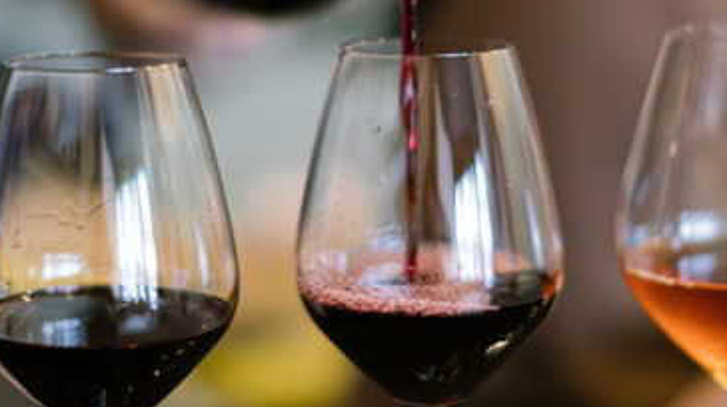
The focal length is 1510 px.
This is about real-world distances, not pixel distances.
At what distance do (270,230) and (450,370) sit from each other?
2571 mm

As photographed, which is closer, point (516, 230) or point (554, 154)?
point (516, 230)

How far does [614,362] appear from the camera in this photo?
5.29 ft

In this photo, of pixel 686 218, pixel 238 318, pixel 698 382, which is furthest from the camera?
pixel 238 318

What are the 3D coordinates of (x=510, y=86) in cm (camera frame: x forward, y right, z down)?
(75, 7, -6)

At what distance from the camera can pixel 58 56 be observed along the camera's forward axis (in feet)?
2.33

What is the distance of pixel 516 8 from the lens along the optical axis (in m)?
1.67

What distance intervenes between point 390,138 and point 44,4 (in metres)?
2.94

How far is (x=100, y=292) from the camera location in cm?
68

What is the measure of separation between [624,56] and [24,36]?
220 centimetres

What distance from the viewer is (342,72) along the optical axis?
0.75 metres

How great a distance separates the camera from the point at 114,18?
4.93 ft

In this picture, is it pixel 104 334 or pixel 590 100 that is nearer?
pixel 104 334

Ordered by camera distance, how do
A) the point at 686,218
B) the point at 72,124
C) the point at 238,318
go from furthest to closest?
1. the point at 238,318
2. the point at 686,218
3. the point at 72,124

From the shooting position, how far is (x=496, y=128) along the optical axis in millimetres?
737

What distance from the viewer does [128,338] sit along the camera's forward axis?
2.26 ft

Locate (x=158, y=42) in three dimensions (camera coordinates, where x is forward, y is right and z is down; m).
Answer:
(1.53, -0.21, -0.16)

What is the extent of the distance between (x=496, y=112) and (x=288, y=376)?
2.28 meters

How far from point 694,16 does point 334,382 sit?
1.56m

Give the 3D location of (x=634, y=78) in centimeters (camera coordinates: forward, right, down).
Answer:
(162, 29, -13)

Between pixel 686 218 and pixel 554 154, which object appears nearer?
pixel 686 218

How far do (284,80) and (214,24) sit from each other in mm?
2308

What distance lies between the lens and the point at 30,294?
692mm
